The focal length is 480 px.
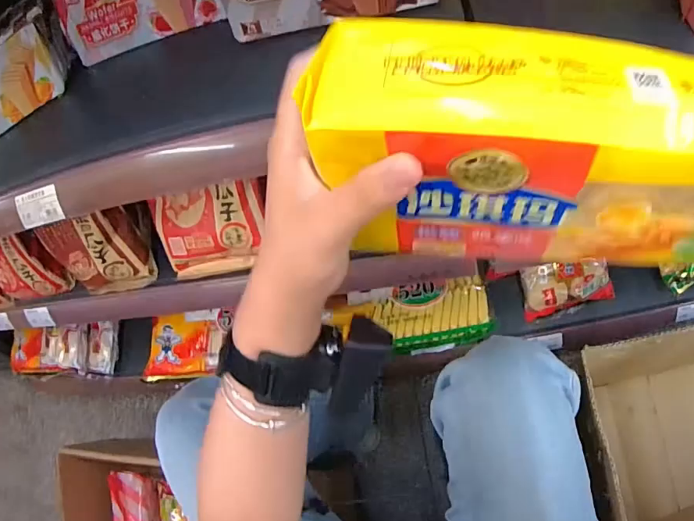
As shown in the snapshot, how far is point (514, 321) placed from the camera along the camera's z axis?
850 millimetres

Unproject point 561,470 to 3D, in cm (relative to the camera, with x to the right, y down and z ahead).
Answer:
(19.9, 21.7, 41.7)

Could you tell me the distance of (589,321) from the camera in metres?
0.830

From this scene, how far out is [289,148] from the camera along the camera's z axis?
0.765 feet

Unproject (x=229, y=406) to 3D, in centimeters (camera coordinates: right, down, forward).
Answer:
(-7.8, 8.8, 28.4)

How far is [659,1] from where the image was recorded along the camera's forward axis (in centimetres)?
37.9

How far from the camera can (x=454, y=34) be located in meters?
0.178

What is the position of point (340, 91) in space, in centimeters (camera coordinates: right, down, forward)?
(-0.5, -6.5, 18.1)

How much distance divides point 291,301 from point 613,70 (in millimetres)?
185

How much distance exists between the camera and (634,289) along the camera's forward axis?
2.682 feet

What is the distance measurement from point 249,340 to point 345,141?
0.438ft

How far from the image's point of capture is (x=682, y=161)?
153mm

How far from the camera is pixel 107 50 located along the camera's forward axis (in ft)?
1.654

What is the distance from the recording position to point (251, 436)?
0.927ft
